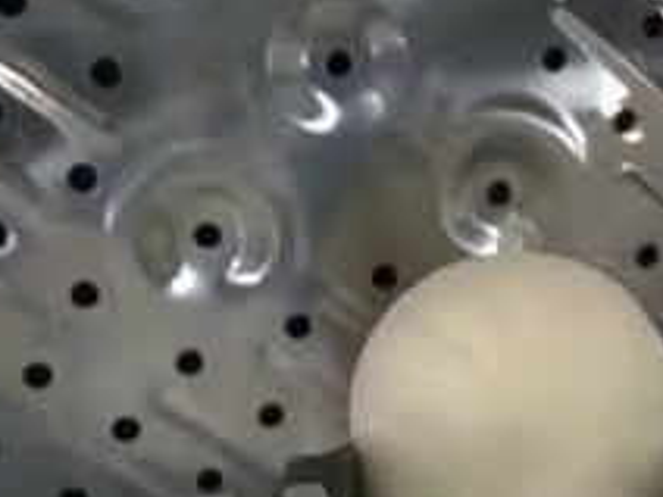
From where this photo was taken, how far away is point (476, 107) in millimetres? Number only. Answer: 245
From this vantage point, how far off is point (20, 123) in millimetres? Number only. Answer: 241
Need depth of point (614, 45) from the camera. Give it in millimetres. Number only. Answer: 246
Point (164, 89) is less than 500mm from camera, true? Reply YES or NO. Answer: YES
